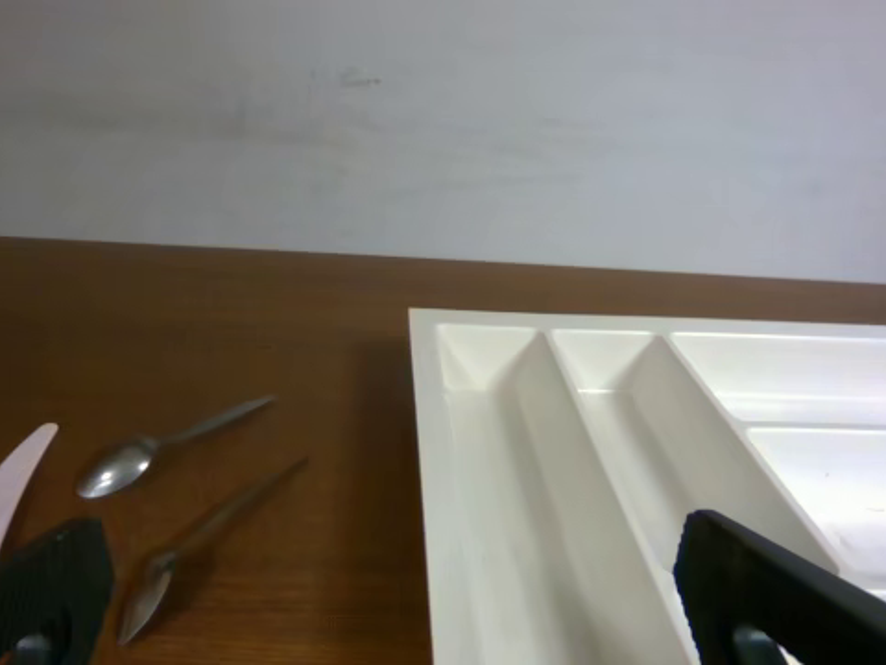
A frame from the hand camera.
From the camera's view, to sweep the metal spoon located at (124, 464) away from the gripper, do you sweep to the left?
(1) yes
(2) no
1
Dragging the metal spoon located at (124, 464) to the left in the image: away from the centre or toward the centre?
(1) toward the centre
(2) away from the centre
2
